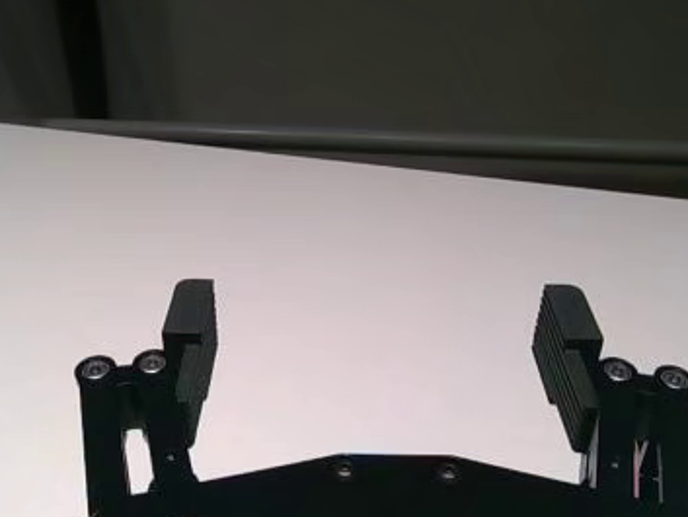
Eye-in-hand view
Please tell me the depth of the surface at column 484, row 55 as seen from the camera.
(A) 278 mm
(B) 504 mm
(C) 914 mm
C

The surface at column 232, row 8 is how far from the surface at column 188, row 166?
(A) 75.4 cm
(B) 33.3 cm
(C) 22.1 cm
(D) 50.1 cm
D

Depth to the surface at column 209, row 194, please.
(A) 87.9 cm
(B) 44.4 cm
B

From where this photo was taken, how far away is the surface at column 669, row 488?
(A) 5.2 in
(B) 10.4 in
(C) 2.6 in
A

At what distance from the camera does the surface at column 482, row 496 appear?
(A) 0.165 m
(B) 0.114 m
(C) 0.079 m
B

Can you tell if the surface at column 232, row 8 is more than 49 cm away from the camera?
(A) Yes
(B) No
A

